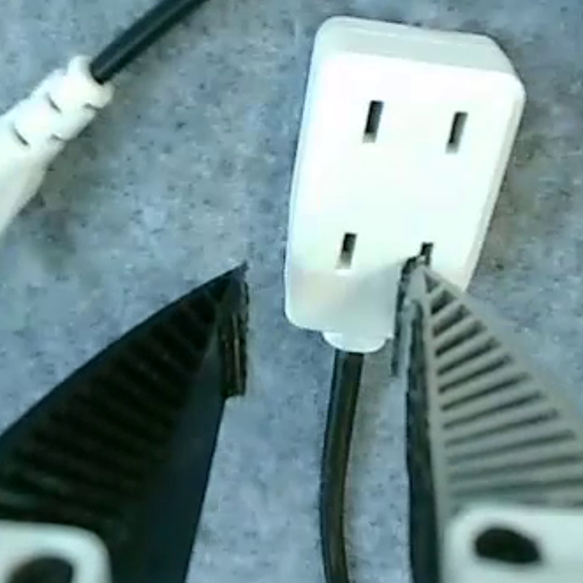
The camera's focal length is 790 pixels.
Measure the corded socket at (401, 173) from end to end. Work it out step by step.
True size ≈ 6.2 cm
Edge pixels: (371, 350), (426, 31)
Size in pixels = √((426 − 371)² + (350 − 31)²) = 324 px
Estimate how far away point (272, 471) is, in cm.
19.0
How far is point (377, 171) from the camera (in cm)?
14.0
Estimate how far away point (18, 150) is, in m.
0.146
